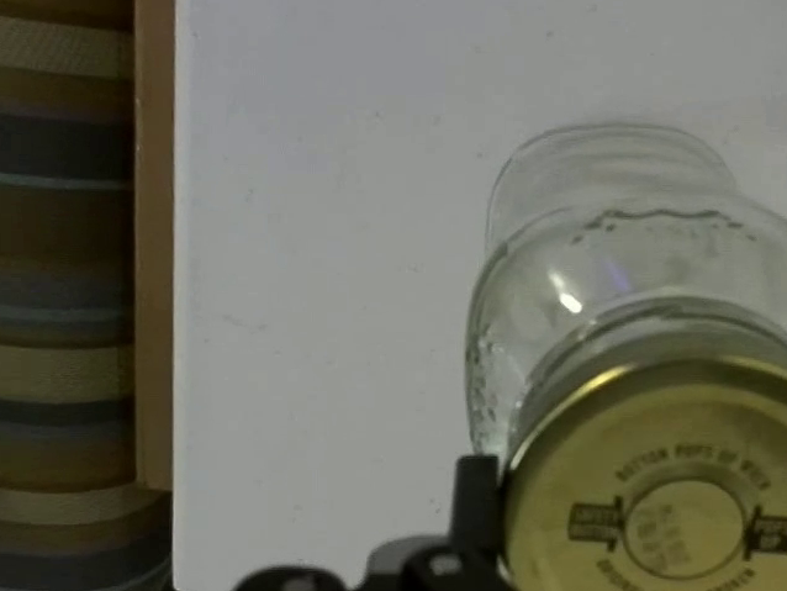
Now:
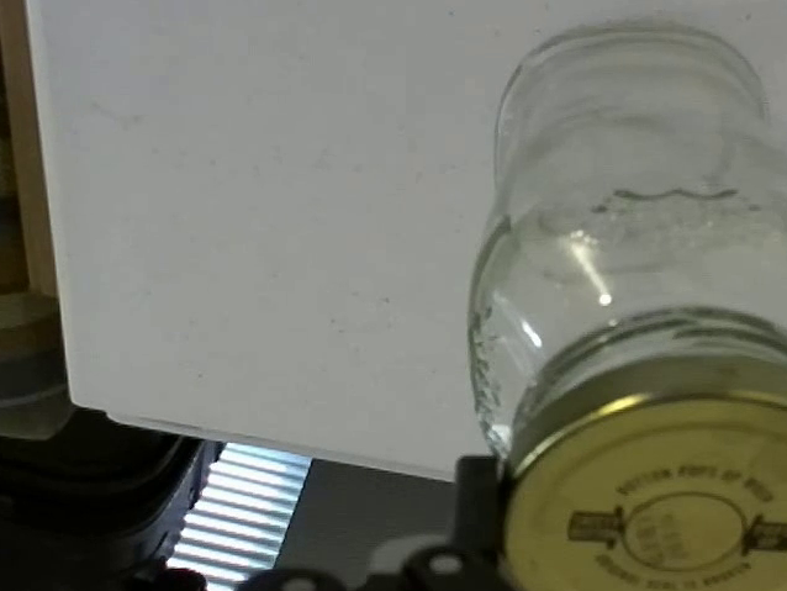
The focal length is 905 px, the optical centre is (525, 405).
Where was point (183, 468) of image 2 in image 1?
out of view
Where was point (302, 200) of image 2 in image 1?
[406, 390]
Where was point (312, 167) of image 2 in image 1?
[417, 360]
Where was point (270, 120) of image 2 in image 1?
[381, 321]
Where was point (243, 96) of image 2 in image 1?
[358, 302]
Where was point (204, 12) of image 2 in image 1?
[329, 234]
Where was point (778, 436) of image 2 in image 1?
moved
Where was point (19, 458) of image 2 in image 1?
out of view
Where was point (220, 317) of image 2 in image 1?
[322, 501]
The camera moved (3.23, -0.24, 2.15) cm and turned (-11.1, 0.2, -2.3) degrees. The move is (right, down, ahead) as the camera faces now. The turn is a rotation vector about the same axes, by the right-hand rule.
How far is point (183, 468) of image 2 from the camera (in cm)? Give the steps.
In image 1: out of view, so can't triangulate
Depth ≈ 73.1 cm
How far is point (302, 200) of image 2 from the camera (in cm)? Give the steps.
In image 1: (406, 390)
Lens distortion: small
Without the rotation = (406, 390) rotated by (11.1, -0.2, 2.3) degrees = (404, 207)
Disparity in x = 404 − 302 = 102 px
Pixels from centre = 404 − 525 = -121 px
Depth = (focal length × move right − pixels from centre × move ahead) / disparity = (905 × 3.23 − (-121) × 2.15) / 102 = (2923.15 − (-260.15)) / 102 = 3183.3 / 102 = 31.2 cm
